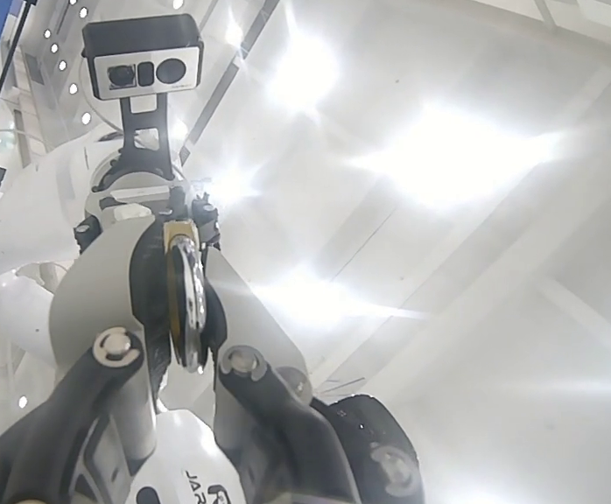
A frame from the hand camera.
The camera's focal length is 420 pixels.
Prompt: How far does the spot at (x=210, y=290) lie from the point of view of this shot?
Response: 11.0 cm

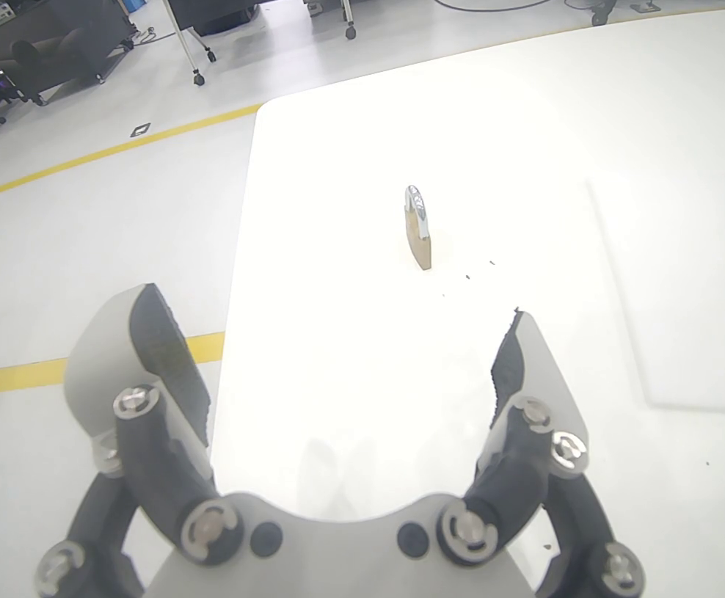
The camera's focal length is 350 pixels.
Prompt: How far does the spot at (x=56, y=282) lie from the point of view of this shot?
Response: 147.6 cm

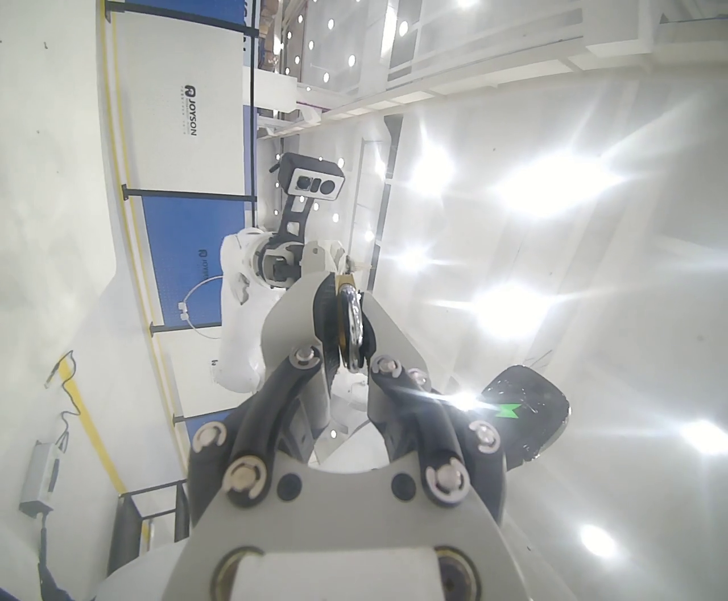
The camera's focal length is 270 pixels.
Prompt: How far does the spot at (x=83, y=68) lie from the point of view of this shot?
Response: 36.5 cm

